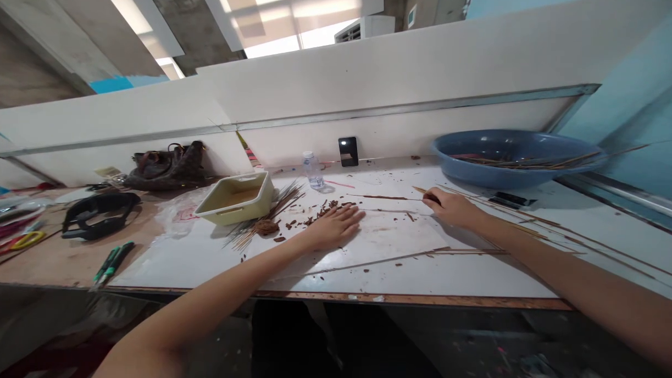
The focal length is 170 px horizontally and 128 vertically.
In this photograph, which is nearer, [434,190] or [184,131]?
[434,190]

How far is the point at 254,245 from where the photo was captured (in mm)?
438

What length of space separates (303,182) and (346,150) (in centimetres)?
26.8

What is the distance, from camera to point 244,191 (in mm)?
668

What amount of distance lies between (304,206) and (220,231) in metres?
0.275

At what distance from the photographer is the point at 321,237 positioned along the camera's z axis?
37.8 cm

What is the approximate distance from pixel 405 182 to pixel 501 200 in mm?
261

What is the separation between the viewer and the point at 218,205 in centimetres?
63.9

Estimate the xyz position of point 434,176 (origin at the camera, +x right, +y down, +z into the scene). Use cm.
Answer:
(36.6, -6.0, 64.1)

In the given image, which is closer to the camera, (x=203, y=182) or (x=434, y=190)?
(x=434, y=190)

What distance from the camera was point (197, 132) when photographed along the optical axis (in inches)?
28.05

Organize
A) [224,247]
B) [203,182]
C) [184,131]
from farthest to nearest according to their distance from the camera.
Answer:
[203,182] > [184,131] > [224,247]

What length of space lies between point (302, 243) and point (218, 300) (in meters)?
0.165

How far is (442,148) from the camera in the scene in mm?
734

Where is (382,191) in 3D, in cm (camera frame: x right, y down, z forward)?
(15.8, 1.3, 58.5)

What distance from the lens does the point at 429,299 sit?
297mm

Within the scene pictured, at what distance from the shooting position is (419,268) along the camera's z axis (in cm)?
34.1

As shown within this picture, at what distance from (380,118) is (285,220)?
605 millimetres

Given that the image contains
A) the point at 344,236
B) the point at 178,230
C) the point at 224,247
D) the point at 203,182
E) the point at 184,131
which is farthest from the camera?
the point at 203,182

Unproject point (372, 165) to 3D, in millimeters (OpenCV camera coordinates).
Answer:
(165, -143, 778)

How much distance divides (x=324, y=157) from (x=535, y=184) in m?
0.774

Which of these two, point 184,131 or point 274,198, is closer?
point 274,198

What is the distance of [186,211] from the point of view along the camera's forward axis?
610 millimetres
